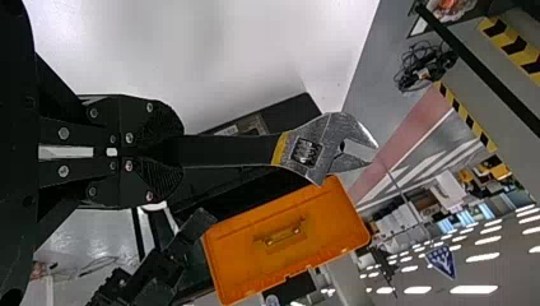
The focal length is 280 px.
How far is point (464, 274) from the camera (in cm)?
551.0
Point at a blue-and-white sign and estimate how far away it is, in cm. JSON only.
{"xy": [441, 260], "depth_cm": 410.3}
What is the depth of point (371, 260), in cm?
697.5
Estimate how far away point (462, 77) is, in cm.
228.4
